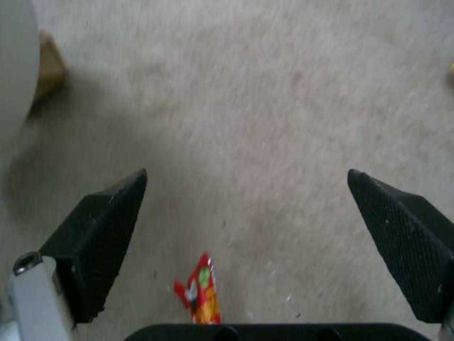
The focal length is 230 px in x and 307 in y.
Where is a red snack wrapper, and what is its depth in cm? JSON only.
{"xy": [197, 296], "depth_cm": 21.8}
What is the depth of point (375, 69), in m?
0.336
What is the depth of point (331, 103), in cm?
31.2
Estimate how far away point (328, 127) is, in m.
0.296
